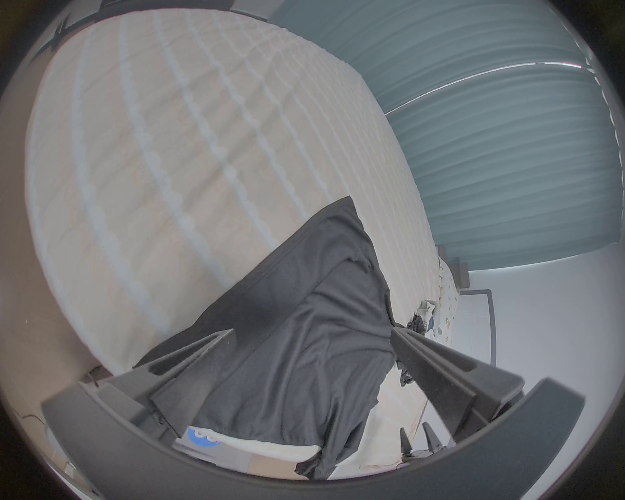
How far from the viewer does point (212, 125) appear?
0.166 meters

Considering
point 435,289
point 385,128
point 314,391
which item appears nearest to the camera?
point 314,391

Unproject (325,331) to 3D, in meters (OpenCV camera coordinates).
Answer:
(0.020, 0.126, 0.246)

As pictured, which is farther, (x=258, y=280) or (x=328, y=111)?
(x=328, y=111)

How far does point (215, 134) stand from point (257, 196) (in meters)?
0.100

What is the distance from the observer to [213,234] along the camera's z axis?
0.533ft

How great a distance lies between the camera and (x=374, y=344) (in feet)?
1.109

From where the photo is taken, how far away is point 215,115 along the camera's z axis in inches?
6.63

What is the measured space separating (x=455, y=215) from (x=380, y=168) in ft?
4.056

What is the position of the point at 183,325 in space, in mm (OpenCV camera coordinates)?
(-123, 72, 128)

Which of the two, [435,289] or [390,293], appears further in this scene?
[435,289]

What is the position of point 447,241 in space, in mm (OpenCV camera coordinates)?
(1344, -81, 1405)

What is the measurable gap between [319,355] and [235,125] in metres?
0.356

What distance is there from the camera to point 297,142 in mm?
267

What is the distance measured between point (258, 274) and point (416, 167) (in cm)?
155.9

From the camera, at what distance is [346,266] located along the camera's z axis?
298 mm

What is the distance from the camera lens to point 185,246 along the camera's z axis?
0.466 feet

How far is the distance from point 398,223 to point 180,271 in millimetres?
625

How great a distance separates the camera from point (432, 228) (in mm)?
1412

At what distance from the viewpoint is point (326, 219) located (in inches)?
11.08

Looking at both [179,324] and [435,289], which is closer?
[179,324]

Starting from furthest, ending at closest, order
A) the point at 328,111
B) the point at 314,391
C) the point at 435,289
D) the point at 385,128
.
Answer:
the point at 435,289 → the point at 385,128 → the point at 328,111 → the point at 314,391

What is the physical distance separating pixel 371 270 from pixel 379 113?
993 millimetres
